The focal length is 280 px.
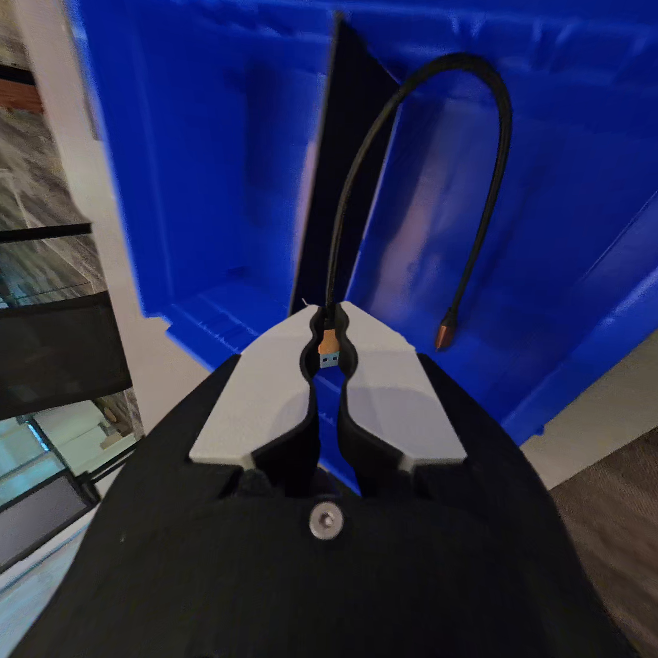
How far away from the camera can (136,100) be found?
6.76 inches

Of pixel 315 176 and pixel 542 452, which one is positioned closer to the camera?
pixel 315 176

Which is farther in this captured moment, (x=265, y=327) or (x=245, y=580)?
(x=265, y=327)

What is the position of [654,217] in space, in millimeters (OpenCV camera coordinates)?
(143, -49, 121)

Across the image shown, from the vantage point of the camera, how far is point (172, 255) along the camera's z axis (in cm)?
23.7

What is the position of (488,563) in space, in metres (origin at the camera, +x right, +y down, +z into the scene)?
(0.025, 0.037, 0.044)

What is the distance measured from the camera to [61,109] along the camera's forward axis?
0.38 meters

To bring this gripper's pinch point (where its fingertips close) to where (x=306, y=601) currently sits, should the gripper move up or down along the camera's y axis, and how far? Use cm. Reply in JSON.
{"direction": "down", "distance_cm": 5.0}

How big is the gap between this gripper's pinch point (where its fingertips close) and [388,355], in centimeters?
5.7

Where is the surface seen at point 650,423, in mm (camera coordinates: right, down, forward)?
(184, 54, 158)

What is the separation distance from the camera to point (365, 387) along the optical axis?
8.1 centimetres

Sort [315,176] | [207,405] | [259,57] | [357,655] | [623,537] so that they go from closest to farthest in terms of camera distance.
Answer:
[357,655], [207,405], [315,176], [259,57], [623,537]

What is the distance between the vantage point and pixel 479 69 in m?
0.10

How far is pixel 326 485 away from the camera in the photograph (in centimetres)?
33.7

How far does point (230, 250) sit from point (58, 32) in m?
0.34

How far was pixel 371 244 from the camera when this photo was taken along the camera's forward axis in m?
0.21

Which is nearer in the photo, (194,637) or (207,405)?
(194,637)

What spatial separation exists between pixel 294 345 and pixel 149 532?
0.06 m

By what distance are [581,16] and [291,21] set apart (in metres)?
0.11

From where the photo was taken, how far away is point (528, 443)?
0.20m

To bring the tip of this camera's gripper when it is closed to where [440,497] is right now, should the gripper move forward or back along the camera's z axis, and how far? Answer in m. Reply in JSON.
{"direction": "back", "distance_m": 0.087}

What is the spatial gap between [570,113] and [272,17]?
13.5cm

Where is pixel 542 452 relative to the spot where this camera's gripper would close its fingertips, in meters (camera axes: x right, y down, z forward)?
(0.153, 0.100, 0.056)

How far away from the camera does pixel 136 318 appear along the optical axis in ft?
1.84

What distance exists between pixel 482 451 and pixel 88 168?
1.916ft

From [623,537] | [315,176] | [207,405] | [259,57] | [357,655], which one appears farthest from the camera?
[623,537]
